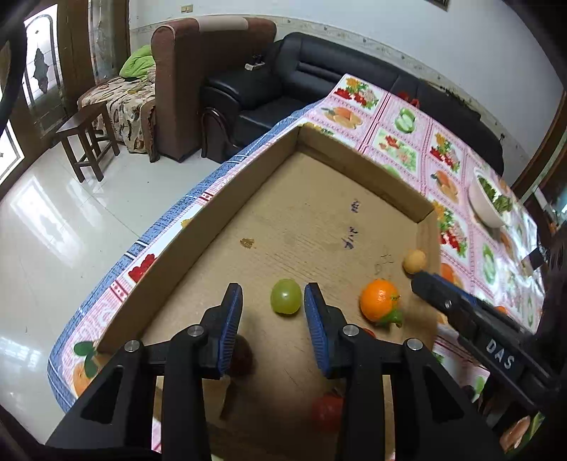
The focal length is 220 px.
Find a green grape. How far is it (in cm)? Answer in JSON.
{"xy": [286, 292], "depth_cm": 15.0}
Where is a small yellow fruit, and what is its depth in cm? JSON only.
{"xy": [414, 263], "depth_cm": 18.9}
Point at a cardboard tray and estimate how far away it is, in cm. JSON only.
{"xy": [290, 216], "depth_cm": 20.8}
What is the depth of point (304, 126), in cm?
24.4
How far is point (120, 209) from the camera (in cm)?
109.4
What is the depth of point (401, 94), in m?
0.970
